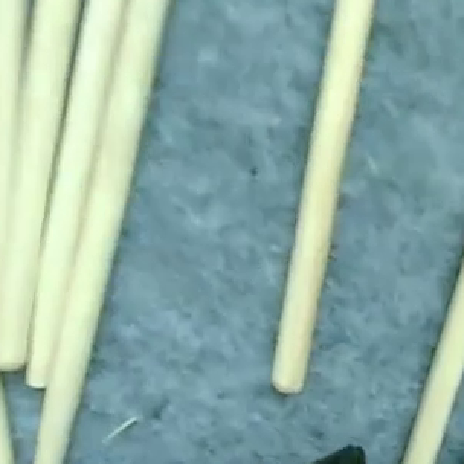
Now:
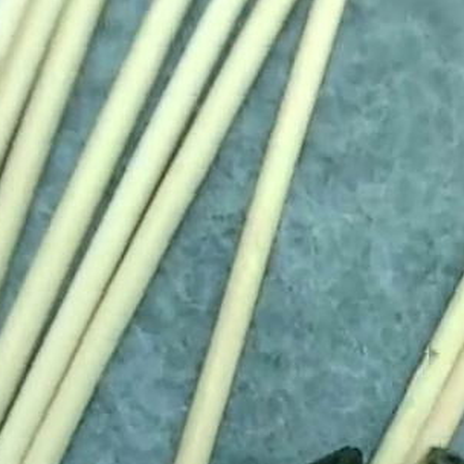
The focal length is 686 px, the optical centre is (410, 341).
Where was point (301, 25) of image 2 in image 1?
out of view
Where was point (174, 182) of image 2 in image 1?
out of view
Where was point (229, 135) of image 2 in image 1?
out of view
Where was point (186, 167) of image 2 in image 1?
out of view
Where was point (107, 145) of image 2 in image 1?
out of view
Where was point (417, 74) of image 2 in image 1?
out of view
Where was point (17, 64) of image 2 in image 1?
out of view
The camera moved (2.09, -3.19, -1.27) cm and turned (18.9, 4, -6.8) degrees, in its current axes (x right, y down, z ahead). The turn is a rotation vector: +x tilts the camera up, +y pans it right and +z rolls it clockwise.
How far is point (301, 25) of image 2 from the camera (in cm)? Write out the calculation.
In image 1: out of view, so can't triangulate
Estimated depth ~ 13.4 cm
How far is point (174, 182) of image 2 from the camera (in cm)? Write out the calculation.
In image 1: out of view, so can't triangulate
Estimated depth ~ 12.8 cm
